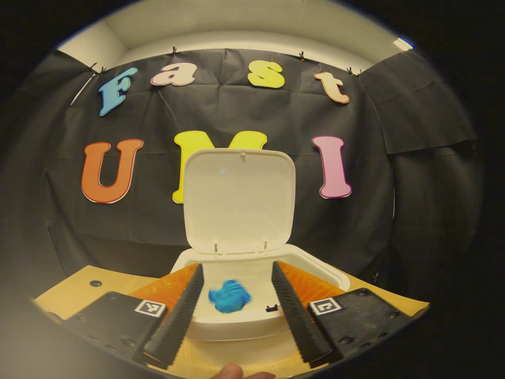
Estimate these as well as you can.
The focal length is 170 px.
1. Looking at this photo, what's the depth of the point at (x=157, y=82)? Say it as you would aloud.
Fifty-three centimetres
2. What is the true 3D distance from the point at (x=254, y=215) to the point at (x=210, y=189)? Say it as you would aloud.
Nine centimetres
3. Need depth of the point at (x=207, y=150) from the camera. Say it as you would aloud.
Twenty-four centimetres
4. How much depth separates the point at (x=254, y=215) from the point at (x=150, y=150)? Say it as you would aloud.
Twenty-four centimetres
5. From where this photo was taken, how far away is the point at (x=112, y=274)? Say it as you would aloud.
Thirty-eight centimetres
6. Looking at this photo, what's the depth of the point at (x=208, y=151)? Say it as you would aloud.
Twenty-four centimetres
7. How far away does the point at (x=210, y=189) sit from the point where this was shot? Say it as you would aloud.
Twenty-six centimetres
